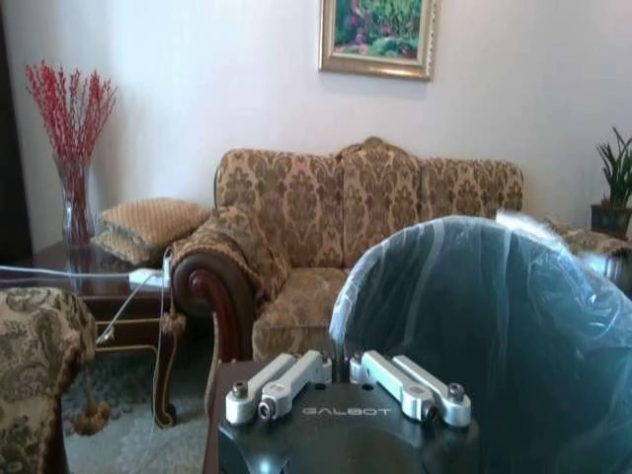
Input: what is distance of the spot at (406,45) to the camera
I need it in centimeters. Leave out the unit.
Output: 222
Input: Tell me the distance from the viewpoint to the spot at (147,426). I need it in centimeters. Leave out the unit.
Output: 142
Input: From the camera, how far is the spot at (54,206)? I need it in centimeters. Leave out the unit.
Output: 194
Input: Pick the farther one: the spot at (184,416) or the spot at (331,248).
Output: spot at (331,248)
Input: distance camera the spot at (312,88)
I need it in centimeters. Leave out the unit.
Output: 215
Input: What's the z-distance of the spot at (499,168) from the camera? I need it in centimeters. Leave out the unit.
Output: 217
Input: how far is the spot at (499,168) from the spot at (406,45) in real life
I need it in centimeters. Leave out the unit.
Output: 90
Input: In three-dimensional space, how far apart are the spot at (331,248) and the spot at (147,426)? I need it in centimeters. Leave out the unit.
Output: 115
